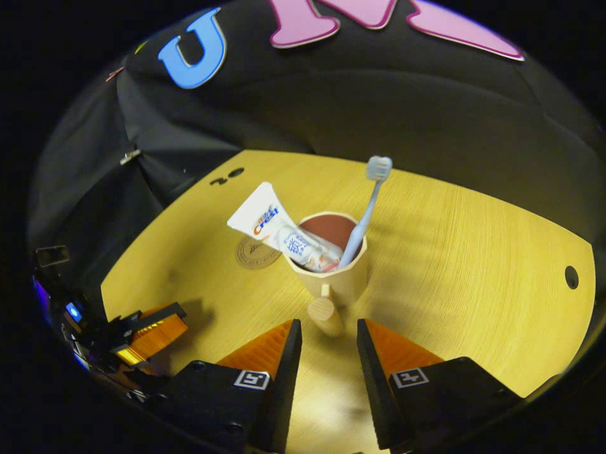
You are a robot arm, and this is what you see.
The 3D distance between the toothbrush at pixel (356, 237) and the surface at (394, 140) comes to 26.4 centimeters.
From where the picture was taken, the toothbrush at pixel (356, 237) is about 15.3 centimeters away.
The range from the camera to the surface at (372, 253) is 24.8 centimeters.
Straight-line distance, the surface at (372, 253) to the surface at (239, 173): 47.8 centimeters.
